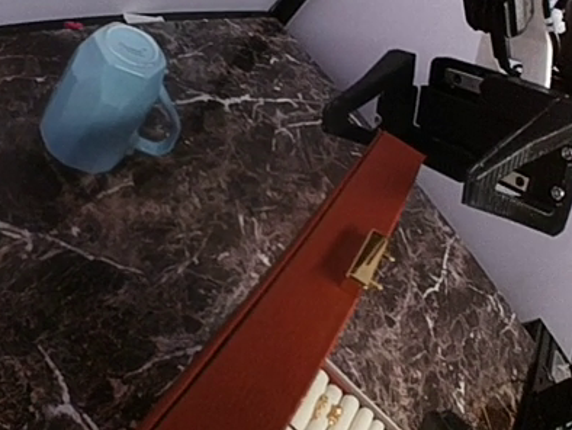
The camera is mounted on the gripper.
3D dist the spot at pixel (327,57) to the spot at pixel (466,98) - 627 millimetres
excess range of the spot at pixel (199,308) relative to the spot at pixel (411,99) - 104 millimetres
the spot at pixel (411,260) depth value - 637 millimetres
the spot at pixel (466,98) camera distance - 281 millimetres
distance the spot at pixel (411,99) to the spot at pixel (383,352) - 303 millimetres
